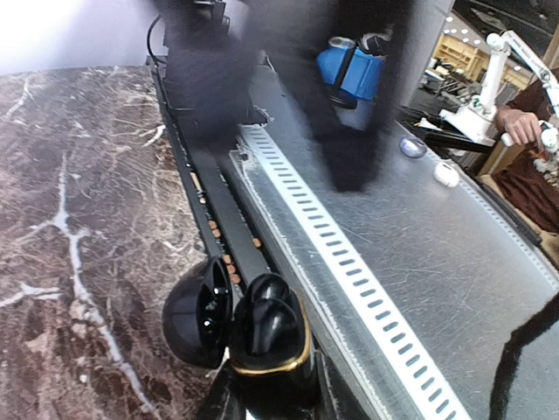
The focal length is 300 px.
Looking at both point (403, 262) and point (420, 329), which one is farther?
point (403, 262)

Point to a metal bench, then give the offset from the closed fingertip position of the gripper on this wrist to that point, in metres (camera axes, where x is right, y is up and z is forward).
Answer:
[454, 262], offset (0.198, -0.003, 0.193)

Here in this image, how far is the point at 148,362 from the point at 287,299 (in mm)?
116

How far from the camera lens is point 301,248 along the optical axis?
244 mm

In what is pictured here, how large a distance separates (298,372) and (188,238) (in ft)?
0.572

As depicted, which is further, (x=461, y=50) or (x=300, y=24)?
(x=461, y=50)

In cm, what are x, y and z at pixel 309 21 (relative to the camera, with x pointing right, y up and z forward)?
(1.3, 6.6, 9.0)

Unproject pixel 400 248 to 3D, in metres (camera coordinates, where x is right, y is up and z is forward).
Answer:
(0.127, -0.036, 0.279)

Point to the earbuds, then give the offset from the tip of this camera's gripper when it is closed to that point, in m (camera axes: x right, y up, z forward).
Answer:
[262,317], offset (-0.005, 0.028, -0.021)

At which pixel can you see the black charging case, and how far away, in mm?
(266, 350), 66 mm

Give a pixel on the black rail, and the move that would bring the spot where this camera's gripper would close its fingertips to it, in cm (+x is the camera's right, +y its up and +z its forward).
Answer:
(219, 236), offset (-4.5, 3.4, 14.6)

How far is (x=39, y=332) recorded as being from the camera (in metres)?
0.132

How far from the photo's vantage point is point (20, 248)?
0.541 feet

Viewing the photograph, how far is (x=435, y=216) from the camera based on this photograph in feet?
1.137

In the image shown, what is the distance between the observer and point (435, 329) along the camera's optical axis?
0.210m

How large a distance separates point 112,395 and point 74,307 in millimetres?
61

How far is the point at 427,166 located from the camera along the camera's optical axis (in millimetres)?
467

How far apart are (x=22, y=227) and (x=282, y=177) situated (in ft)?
0.826

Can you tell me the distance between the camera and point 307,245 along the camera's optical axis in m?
0.248

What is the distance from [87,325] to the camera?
147mm

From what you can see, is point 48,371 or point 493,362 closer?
point 48,371

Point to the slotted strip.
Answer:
(349,271)
